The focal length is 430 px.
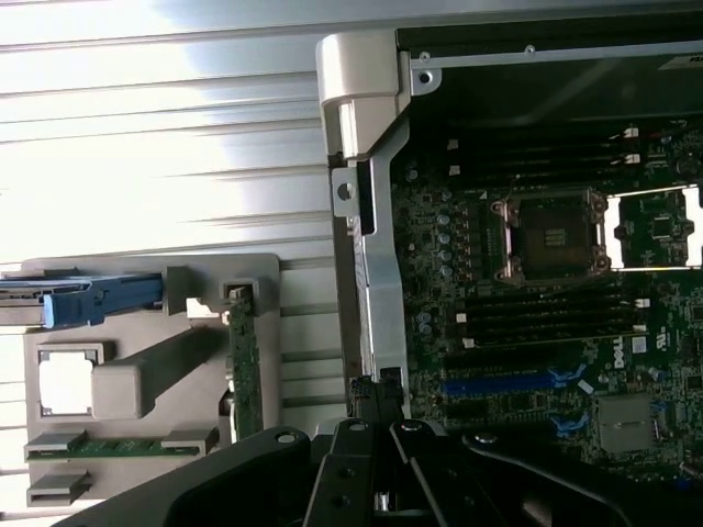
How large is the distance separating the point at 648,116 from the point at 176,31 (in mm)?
396

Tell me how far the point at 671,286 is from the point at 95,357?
482 millimetres

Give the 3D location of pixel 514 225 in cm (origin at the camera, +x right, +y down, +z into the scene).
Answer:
(13.3, -3.5, 35.0)

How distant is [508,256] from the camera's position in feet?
1.146

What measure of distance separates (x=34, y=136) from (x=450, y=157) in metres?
0.352

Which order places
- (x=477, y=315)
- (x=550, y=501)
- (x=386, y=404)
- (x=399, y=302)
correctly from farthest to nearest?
(x=477, y=315) > (x=399, y=302) > (x=386, y=404) > (x=550, y=501)

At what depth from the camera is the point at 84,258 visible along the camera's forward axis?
36.8 centimetres

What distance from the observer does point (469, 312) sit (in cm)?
34.7

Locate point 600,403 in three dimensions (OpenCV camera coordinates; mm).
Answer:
(207, 112, 355)

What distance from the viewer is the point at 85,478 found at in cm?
36.5

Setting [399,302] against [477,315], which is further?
[477,315]

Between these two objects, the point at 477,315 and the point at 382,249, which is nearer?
the point at 382,249

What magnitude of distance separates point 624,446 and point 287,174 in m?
0.363

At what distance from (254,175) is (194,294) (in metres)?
0.113

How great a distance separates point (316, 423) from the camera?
377 millimetres

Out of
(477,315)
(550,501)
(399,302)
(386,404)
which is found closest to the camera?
(550,501)

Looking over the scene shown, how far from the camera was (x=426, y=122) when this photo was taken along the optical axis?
1.049 feet

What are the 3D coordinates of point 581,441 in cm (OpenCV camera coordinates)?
(19.4, 14.5, 36.0)

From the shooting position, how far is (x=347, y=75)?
0.201 meters

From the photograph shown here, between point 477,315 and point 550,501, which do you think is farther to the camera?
point 477,315

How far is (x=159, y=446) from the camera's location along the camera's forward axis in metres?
0.352

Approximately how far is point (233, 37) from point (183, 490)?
1.228 feet

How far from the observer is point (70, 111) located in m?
0.365
